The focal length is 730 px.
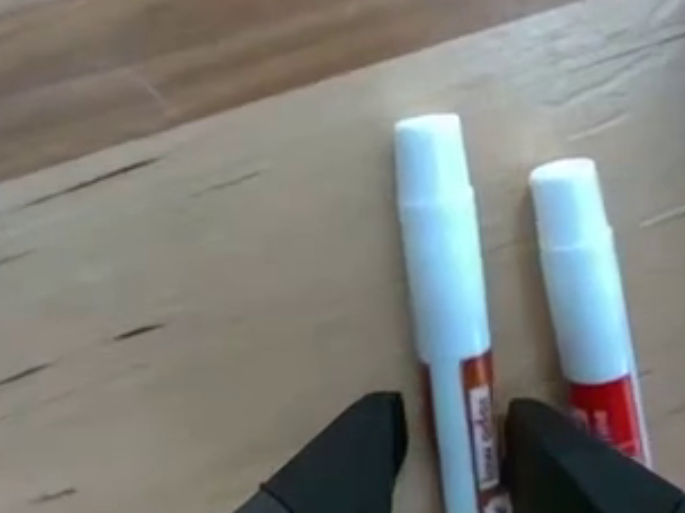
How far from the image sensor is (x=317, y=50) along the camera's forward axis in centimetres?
8.4

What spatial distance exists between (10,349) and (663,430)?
8.9 centimetres

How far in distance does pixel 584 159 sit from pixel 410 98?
2.3cm

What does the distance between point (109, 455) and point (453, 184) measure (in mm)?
57

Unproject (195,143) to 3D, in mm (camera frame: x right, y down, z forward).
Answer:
(-17, -13, 86)

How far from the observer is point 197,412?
96mm

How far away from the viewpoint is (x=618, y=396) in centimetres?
9.5

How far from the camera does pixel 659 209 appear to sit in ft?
0.30

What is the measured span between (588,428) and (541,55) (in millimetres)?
49

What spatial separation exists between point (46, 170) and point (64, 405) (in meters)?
0.03

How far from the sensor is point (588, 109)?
0.09 meters

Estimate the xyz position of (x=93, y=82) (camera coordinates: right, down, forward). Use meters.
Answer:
(-0.027, -0.019, 0.083)

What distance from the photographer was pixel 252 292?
3.62 inches

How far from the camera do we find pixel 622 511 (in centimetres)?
6.8

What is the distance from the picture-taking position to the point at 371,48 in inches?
3.34

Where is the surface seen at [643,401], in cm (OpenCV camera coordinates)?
(4.3, 2.1, 10.1)

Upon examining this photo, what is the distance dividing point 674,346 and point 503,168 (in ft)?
0.12

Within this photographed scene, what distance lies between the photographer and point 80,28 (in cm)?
8.2
